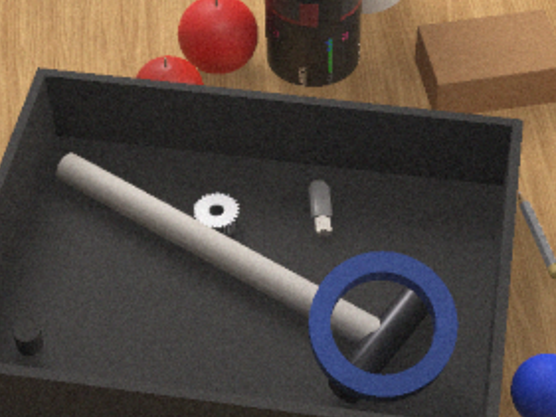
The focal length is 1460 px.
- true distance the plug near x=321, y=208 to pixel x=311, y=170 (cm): 5
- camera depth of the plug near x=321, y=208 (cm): 118
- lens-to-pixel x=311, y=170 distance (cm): 123
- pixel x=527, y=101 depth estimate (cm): 127
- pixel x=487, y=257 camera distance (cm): 116
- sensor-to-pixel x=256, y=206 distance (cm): 120
